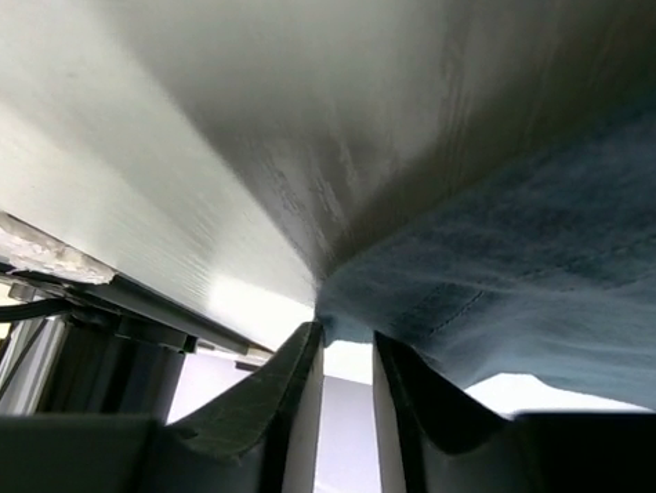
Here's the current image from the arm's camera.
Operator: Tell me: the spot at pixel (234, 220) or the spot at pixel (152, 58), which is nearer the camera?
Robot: spot at pixel (152, 58)
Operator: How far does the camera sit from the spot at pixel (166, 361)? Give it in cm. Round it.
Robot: 26
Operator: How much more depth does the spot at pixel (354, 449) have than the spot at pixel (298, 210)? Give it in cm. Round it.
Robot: 45
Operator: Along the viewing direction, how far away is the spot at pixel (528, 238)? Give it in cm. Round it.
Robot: 7
